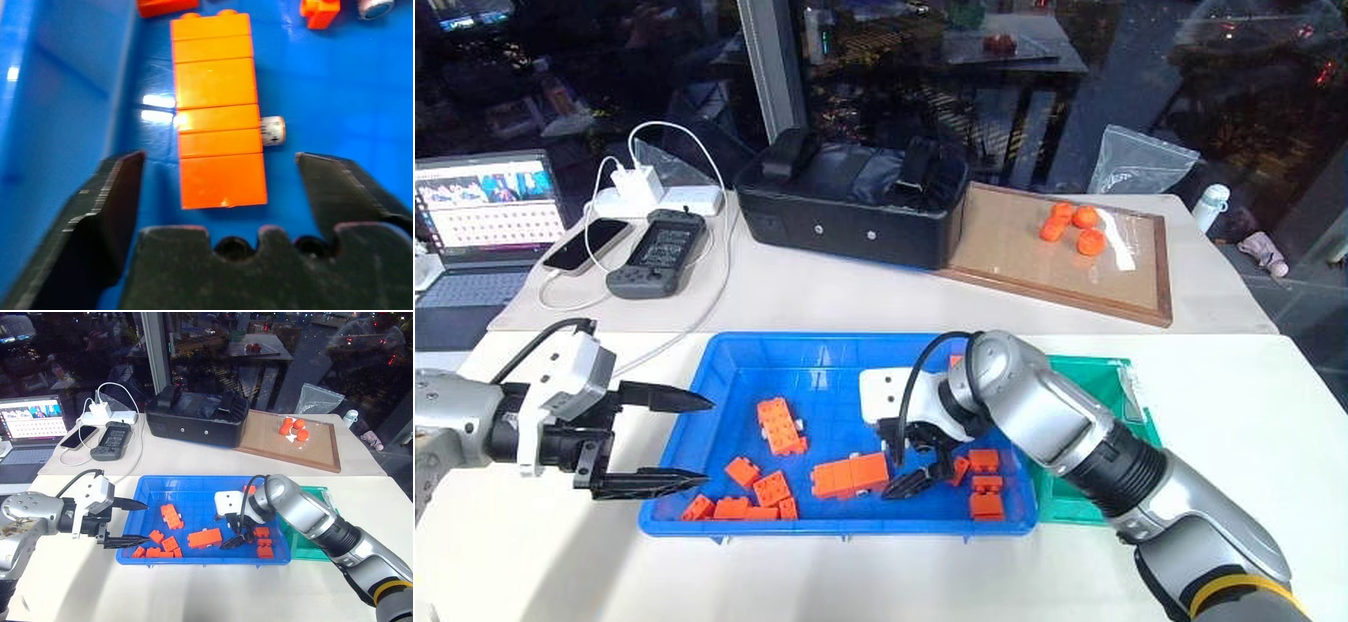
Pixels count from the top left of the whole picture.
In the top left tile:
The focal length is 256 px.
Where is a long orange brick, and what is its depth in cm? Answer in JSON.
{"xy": [217, 109], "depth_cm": 9.3}
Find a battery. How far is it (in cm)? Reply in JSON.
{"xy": [273, 130], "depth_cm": 10.6}
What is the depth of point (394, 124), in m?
0.118
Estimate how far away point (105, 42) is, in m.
0.106
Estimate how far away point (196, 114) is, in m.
0.093
